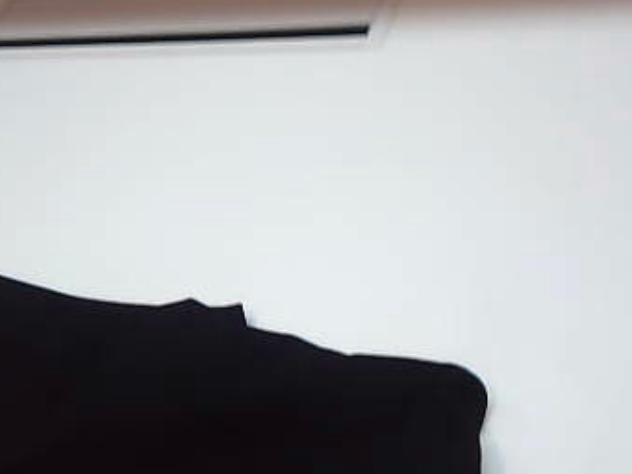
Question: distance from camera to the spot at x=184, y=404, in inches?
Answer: The spot at x=184, y=404 sits about 16.8 inches away.

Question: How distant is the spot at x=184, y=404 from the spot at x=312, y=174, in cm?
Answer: About 20.0 centimetres apart.

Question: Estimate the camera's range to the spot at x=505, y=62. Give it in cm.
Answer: 60.6 centimetres or so.

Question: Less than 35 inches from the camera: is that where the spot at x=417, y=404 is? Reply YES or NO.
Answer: YES

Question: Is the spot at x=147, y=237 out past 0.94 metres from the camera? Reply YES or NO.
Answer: NO

